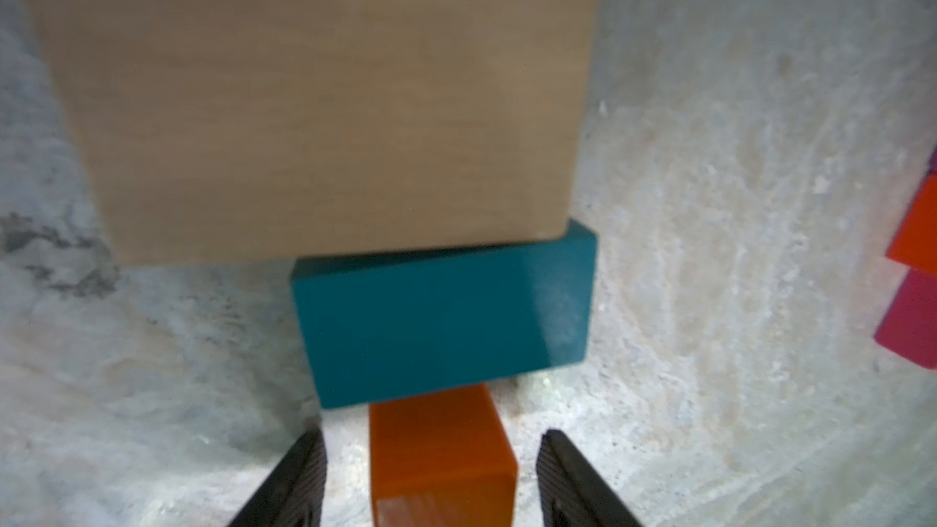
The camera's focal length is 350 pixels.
how far sideways is the smooth orange block at (454,494) from the tool tip
Answer in meters. -> right by 0.005
distance camera the smooth orange block at (454,494)
Answer in meters. Digits only. -> 0.068
